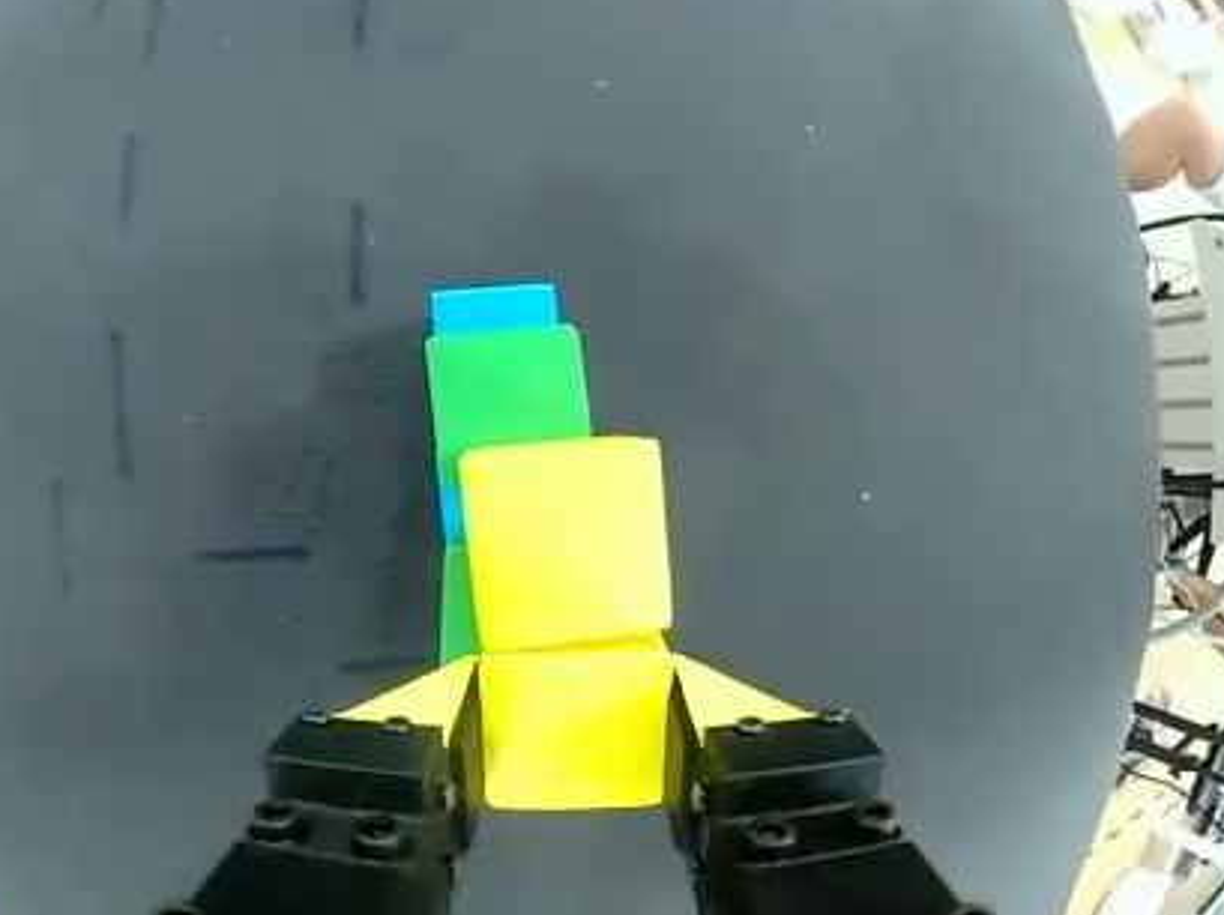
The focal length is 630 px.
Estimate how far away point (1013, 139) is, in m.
0.212
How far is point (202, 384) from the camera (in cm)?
16.7
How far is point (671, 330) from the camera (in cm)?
18.7
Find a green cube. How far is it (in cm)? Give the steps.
Location: (513, 384)
Endpoints: (434, 410), (589, 394)
Size in the image = √((589 - 434)² + (410 - 394)²) = 156 px
Actual size ≈ 3.0 cm
Depth = focal length · actual size / size in the image = 630 · 3.0 / 156 = 12.1 cm
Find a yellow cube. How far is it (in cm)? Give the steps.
Location: (564, 518)
Endpoints: (467, 551), (667, 533)
Size in the image = √((667 - 467)² + (551 - 533)²) = 201 px
Actual size ≈ 3.0 cm
Depth = focal length · actual size / size in the image = 630 · 3.0 / 201 = 9.4 cm
